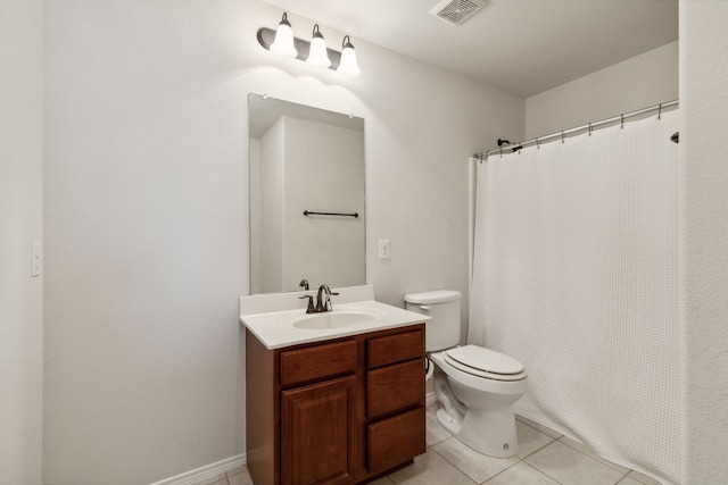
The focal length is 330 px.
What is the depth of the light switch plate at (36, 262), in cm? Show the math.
Opposite edges: (38, 242), (36, 277)
True size ≈ 12.9 cm
Size in the image = √((38 - 36)² + (277 - 242)²) = 35 px
Distance from the camera = focal length · true size / size in the image = 330 · 12.9 / 35 = 121.6 cm
